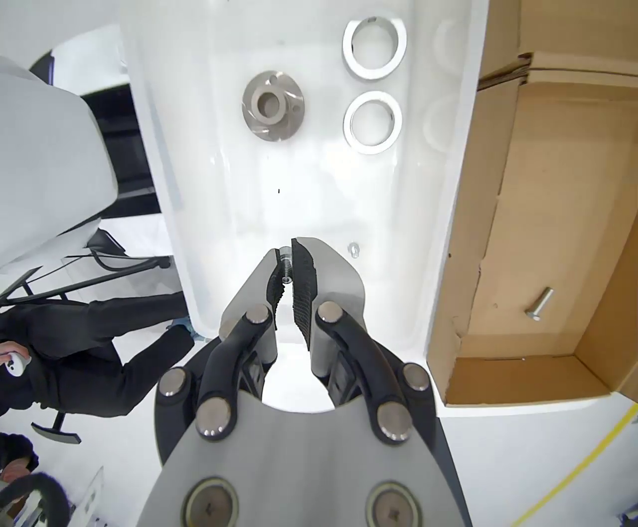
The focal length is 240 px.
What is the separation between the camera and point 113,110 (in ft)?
1.736

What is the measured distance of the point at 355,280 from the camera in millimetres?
99

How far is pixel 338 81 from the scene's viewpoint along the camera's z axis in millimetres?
198

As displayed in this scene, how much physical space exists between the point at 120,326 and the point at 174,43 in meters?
0.887

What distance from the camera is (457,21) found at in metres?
0.170

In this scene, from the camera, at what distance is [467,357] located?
1.008ft

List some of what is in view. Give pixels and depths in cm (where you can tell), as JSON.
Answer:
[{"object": "grey flange", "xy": [272, 105], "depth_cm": 19.8}, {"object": "small threaded bolt", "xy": [286, 263], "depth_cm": 12.5}, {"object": "clear tray", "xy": [199, 225]}]

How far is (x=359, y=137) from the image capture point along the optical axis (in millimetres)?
215

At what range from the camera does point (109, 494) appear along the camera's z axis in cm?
243.6

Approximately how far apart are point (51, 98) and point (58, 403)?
1.052 m

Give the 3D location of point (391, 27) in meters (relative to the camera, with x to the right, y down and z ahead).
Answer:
(0.067, -0.173, 0.169)

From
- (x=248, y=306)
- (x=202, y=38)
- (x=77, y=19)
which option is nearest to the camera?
(x=248, y=306)

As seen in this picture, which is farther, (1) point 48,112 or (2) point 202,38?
(1) point 48,112

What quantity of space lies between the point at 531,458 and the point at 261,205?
246.5 cm

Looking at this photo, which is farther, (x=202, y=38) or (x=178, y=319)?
(x=178, y=319)

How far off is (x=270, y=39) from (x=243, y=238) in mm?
188

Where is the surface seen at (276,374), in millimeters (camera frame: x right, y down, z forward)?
(-46, 187, 377)

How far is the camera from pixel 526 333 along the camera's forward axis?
28.1 centimetres
